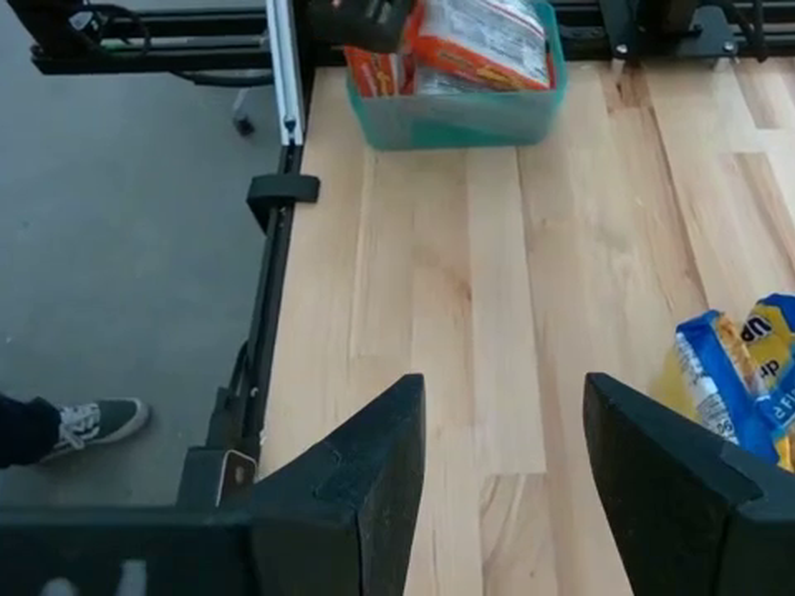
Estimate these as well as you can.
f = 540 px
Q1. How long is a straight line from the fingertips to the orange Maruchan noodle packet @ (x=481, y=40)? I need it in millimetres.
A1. 378 mm

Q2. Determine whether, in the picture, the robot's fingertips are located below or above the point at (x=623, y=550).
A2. above

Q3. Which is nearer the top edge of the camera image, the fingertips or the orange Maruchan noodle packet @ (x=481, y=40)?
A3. the orange Maruchan noodle packet @ (x=481, y=40)

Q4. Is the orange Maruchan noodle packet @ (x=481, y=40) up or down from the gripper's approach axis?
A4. up

